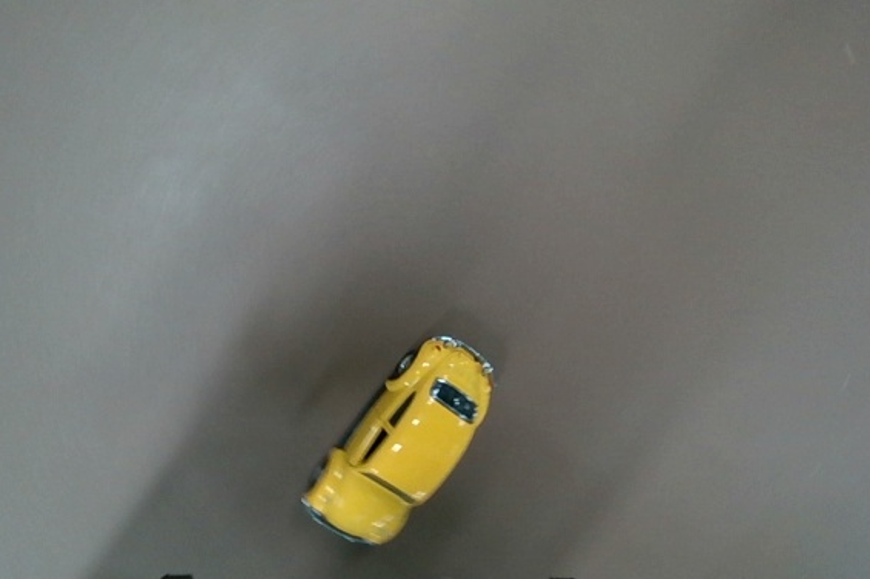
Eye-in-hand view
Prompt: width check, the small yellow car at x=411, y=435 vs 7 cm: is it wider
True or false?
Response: False.

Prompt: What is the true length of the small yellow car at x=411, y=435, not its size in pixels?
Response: 10.8 cm.

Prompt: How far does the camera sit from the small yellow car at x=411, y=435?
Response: 26.5 cm.

